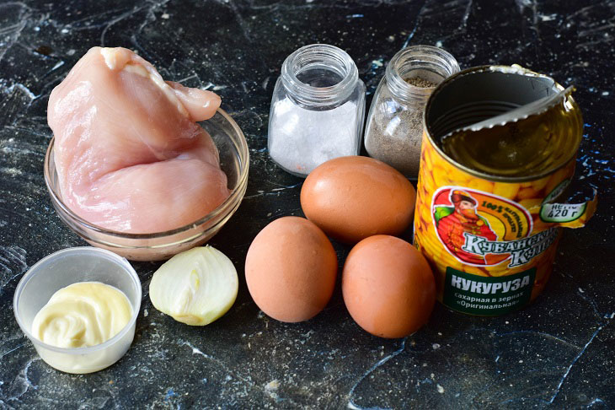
**which one closer to camera, the canned corn tin at 495,204 or the clear glass bowl with chicken at 141,157?**
canned corn tin

**Find the distance between the brown egg at 357,198 and the camera. Report lengths in cm.**
55.4

**If you stretched a string from the brown egg at 357,198 straight to the glass bowl at 178,235, how long would it be (cm)?**
9.1

**The plastic container of mayonnaise at 65,277 and pixel 73,121: distance (cm)?**
7.9

